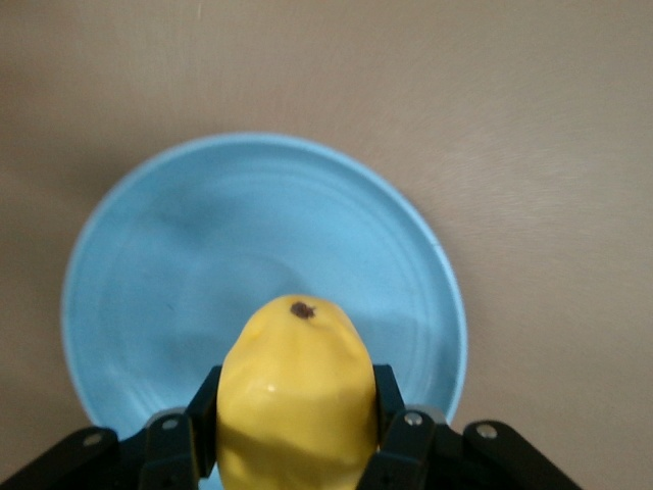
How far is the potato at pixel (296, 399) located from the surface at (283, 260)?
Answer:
0.086 meters.
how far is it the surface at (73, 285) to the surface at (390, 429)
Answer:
0.174 meters.
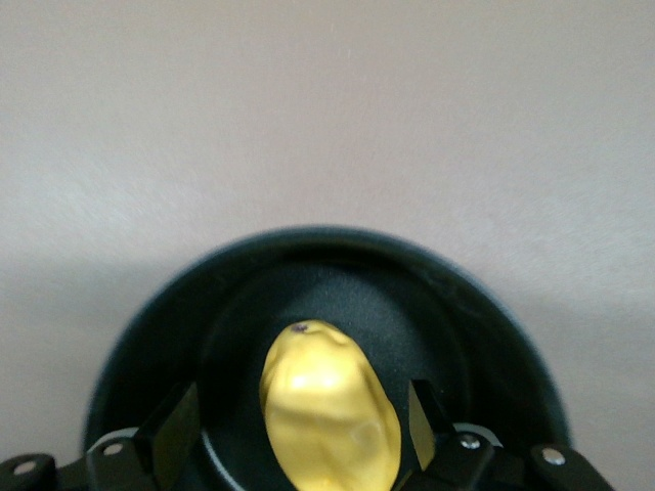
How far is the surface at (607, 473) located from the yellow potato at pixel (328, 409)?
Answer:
0.163 meters.
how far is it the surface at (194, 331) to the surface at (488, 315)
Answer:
0.136 meters.
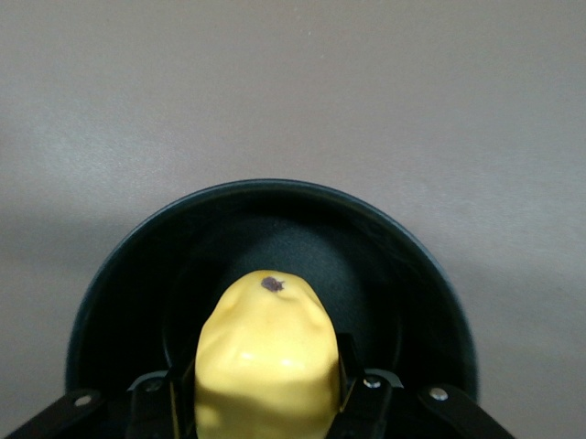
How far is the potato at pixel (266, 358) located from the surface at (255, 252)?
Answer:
0.104 meters.
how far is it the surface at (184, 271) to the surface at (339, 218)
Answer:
0.098 meters.
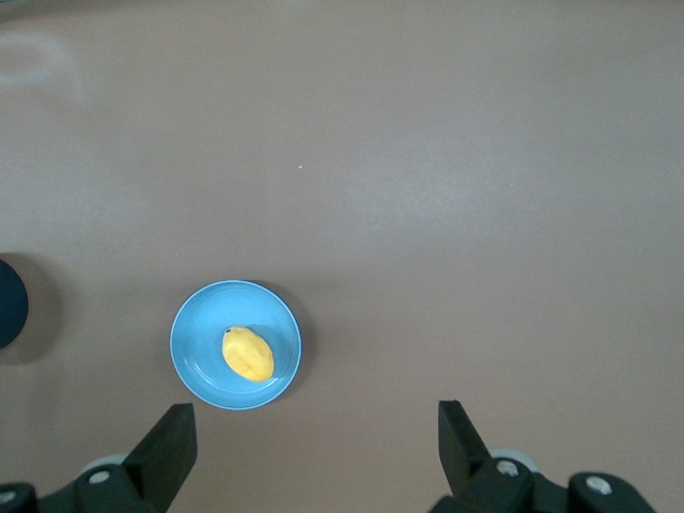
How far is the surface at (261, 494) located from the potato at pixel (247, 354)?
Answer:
0.254 meters.
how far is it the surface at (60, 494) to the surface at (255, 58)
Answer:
0.610 meters.
